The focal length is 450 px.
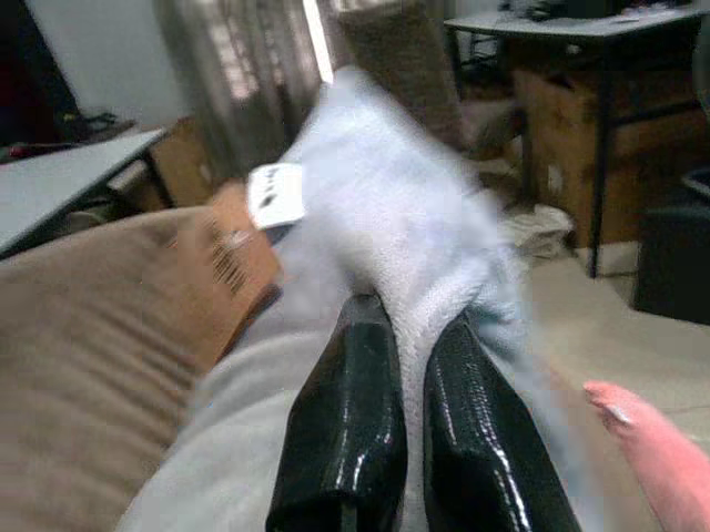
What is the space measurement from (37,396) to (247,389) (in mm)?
402

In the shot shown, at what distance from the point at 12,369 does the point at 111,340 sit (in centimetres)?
10.0

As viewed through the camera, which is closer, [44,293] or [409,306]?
[409,306]

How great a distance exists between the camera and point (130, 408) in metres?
0.486

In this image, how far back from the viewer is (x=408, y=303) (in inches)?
3.17

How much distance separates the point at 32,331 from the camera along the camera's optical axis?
0.460m

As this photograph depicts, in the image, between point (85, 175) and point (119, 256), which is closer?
point (119, 256)

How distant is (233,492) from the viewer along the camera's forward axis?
0.367 ft

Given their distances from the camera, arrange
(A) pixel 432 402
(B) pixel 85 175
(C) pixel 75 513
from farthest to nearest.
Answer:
(B) pixel 85 175
(C) pixel 75 513
(A) pixel 432 402

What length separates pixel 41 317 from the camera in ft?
1.563

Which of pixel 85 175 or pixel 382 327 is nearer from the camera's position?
pixel 382 327

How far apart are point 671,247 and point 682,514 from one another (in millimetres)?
700

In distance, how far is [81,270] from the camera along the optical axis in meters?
0.545

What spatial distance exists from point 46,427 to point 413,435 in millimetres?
464

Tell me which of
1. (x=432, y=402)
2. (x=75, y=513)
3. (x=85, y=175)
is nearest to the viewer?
(x=432, y=402)

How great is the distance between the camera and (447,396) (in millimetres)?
65

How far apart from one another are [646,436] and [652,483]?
0.061 meters

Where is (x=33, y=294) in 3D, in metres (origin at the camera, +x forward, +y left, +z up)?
(0.494, 0.360, -0.029)

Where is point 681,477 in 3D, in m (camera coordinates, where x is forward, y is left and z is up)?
(0.517, -0.368, -0.241)

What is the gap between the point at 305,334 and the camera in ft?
0.459

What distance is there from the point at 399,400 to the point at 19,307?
0.549 metres

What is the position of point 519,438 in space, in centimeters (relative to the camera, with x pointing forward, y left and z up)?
(6.1, -2.2, -2.3)

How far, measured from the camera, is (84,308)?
51.2 cm
